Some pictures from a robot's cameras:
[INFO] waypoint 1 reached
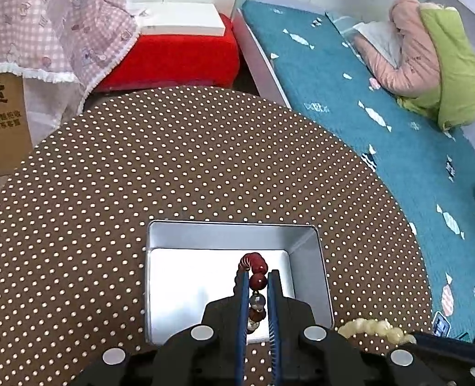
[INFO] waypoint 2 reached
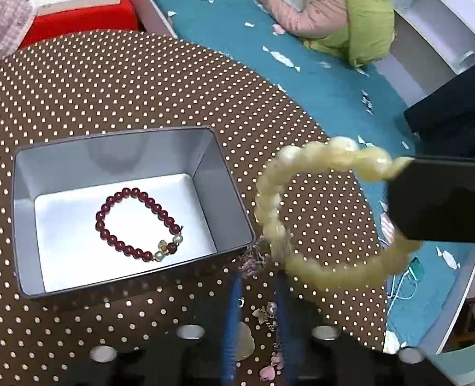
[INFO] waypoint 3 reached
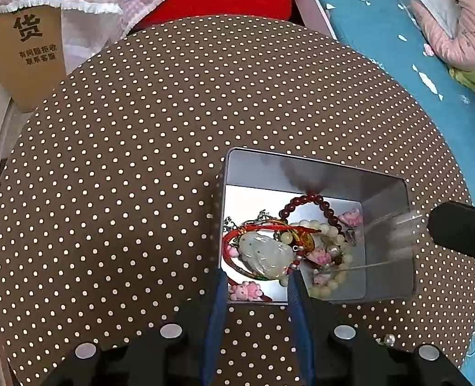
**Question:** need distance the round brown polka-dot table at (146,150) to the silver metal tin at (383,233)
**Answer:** ~8.2 inches

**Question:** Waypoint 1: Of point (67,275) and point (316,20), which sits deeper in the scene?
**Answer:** point (316,20)

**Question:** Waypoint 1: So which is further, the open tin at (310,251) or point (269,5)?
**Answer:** point (269,5)

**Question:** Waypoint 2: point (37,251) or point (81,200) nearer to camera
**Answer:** point (37,251)

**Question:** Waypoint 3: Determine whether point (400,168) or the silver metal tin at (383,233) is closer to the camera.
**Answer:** the silver metal tin at (383,233)

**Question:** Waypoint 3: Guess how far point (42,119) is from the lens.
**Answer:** ~8.6 inches

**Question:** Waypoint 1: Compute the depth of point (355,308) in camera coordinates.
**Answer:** ~10.6 inches

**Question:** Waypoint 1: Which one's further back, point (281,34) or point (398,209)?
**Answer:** point (281,34)

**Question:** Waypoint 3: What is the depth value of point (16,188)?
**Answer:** ~7.6 inches

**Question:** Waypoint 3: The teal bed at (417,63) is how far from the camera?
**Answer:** ~32.7 inches

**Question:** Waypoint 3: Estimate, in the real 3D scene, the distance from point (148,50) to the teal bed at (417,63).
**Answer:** ~40.0 inches

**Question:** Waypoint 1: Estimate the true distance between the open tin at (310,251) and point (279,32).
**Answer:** ~45.8 inches

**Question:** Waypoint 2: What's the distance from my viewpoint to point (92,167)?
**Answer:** ~7.0 inches

